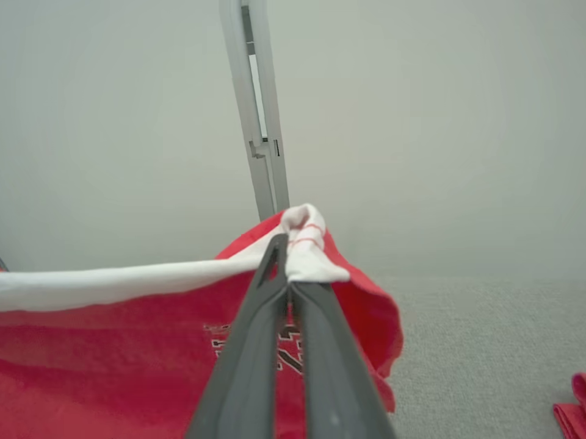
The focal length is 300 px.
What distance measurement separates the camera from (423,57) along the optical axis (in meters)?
0.519

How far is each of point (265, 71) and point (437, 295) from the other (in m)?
0.481

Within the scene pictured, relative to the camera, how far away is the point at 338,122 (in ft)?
1.938

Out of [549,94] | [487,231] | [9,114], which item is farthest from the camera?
[9,114]

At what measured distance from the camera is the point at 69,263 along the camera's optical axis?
3.018 ft

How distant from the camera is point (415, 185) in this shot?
0.621 metres

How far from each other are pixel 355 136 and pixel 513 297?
372 millimetres

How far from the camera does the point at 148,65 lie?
601 millimetres

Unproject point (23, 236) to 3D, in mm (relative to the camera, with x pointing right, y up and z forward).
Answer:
(-863, -56, 907)

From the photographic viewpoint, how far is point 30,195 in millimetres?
821

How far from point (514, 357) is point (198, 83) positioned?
0.652 m

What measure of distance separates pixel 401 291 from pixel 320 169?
33.0 centimetres

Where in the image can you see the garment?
(72,341)

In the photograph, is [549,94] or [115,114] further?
[115,114]

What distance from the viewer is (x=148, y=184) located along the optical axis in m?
0.733

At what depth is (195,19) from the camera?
55.0cm

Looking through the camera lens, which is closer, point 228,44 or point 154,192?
point 228,44

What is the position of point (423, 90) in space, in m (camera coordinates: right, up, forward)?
(0.232, 0.229, 0.542)
